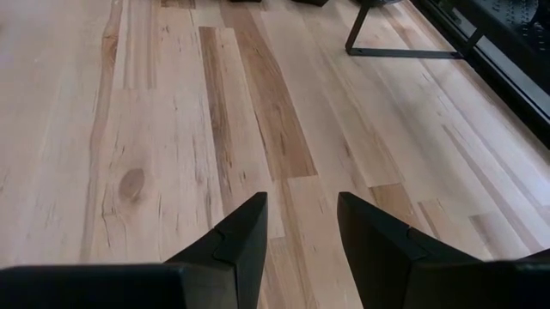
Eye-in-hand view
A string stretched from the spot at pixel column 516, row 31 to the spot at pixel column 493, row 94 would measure ten inches.
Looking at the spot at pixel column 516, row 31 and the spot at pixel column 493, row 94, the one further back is the spot at pixel column 493, row 94.
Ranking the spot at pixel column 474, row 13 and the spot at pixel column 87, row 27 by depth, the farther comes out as the spot at pixel column 87, row 27.
